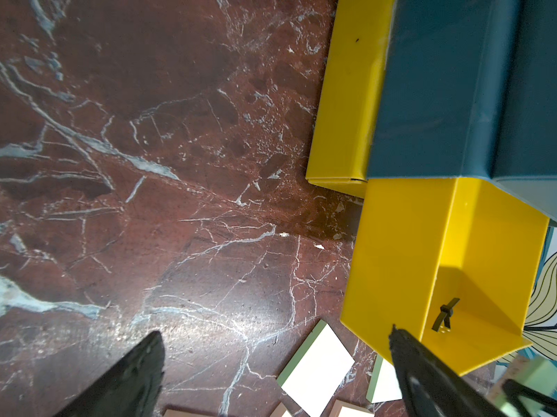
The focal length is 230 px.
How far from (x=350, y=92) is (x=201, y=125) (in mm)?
126

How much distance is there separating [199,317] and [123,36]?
206 millimetres

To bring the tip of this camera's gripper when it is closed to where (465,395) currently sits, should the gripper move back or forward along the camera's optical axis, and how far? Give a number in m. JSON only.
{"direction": "back", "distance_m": 0.034}

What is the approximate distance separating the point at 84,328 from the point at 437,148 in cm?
25.1

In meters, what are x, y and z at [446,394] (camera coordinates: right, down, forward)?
(0.046, 0.048, 0.065)

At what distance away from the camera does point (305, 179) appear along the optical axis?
9.65 inches

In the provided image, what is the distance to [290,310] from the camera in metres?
0.250

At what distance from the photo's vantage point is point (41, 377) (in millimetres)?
153

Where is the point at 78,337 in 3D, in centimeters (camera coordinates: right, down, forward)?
(-13.8, 8.4, 16.1)

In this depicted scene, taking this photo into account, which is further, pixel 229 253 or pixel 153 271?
pixel 229 253

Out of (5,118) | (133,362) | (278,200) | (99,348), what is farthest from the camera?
(278,200)

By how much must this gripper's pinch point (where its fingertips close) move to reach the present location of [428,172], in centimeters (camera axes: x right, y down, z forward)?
(8.6, -7.0, 3.8)

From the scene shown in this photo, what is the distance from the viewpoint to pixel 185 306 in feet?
0.640

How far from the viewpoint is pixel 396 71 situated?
167 mm

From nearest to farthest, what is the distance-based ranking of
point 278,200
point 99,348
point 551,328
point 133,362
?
point 133,362, point 99,348, point 278,200, point 551,328

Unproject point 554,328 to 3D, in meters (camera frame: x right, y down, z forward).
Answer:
(0.648, 0.265, 0.551)

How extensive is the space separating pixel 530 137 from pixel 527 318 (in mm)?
766

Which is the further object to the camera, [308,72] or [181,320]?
[308,72]

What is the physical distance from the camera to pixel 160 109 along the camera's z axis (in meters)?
0.174

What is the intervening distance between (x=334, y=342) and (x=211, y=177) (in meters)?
0.224

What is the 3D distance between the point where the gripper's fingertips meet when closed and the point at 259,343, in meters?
0.160

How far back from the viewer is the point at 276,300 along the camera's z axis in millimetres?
240

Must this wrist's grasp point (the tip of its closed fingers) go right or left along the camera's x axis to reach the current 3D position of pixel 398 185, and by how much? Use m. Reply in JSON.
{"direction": "right", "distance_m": 0.078}

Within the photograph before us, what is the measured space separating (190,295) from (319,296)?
14.4 centimetres

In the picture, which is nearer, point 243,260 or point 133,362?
point 133,362

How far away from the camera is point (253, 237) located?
0.221 meters

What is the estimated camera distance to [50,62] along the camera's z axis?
0.466ft
